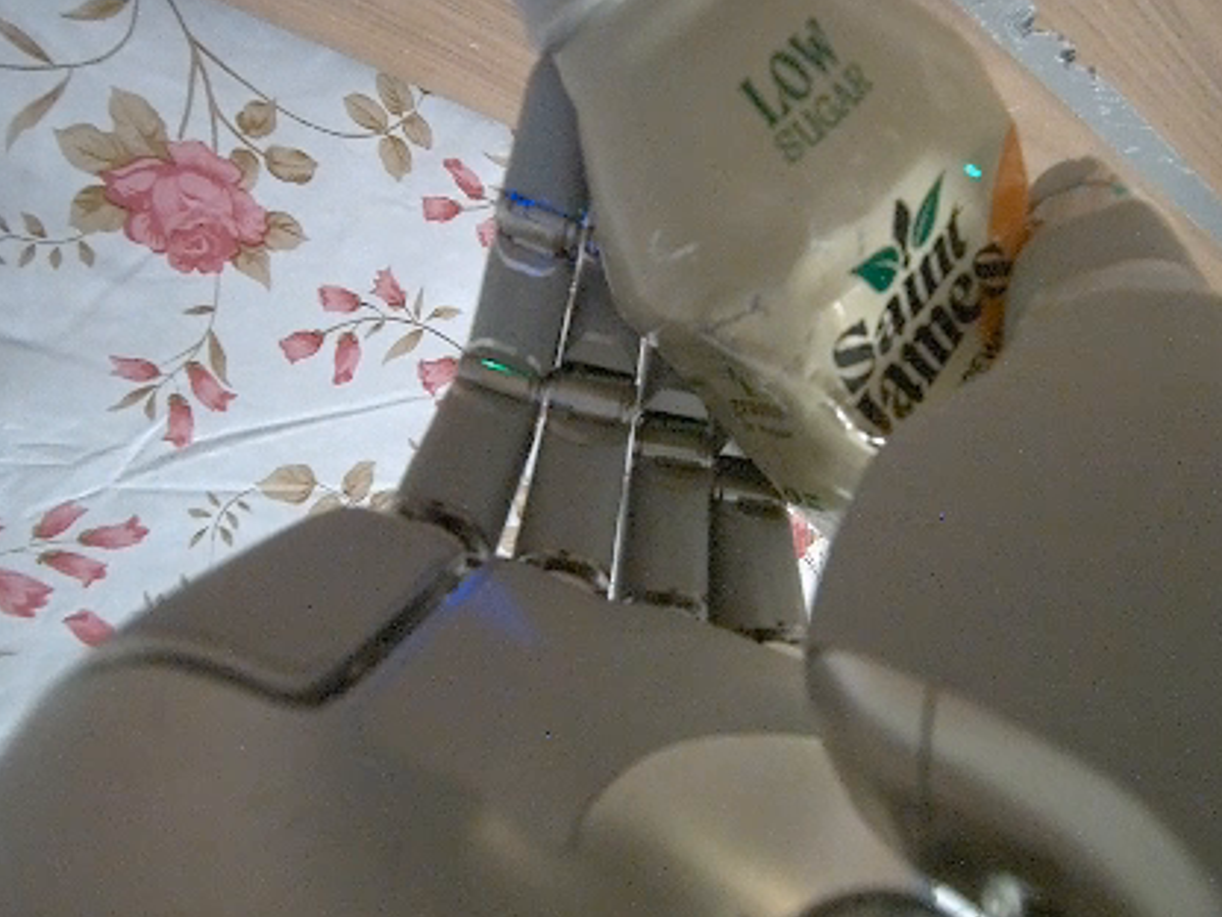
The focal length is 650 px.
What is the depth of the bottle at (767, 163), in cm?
8.9
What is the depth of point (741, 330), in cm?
9.0
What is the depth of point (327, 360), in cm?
34.0
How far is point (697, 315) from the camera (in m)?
0.090
